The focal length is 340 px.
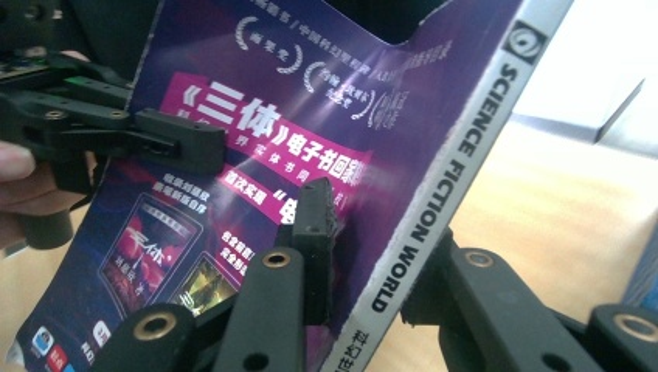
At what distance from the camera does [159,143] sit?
0.506 feet

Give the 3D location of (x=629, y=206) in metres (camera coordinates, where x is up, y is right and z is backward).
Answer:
(-0.020, 0.285, -0.318)

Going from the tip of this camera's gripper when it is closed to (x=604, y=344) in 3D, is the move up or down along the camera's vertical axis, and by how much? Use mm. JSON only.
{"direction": "down", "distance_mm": 19}

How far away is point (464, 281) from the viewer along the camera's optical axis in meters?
0.064

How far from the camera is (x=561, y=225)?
308mm

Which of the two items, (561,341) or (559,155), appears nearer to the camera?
(561,341)

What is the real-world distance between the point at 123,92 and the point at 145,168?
45 millimetres

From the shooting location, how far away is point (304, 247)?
0.247 feet

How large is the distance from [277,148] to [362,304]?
118 mm

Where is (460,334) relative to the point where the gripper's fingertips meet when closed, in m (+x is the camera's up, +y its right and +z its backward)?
(-0.024, 0.018, 0.044)

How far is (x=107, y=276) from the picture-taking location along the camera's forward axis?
0.578 feet

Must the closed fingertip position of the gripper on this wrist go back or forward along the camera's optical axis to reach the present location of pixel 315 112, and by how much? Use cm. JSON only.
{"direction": "forward", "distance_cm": 5.9}

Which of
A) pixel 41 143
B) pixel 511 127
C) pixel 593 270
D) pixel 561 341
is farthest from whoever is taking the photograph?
pixel 511 127

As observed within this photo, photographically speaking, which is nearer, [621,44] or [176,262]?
[176,262]

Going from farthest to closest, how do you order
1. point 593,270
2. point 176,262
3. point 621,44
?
point 621,44 → point 593,270 → point 176,262

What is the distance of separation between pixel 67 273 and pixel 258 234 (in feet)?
0.372

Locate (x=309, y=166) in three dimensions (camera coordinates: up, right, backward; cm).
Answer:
(0.9, -0.9, -16.7)

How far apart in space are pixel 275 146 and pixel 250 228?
1.68 inches

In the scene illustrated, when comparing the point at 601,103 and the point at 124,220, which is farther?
the point at 601,103

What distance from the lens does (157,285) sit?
170mm

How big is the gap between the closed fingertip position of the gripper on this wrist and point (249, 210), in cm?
7.3

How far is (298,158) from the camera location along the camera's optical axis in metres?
0.168

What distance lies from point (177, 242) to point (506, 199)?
31.4 cm

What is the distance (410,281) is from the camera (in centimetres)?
6.3

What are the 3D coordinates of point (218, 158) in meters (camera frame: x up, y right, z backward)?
(0.013, -0.053, -0.162)

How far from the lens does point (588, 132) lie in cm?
155.9

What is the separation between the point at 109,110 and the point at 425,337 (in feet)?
0.770
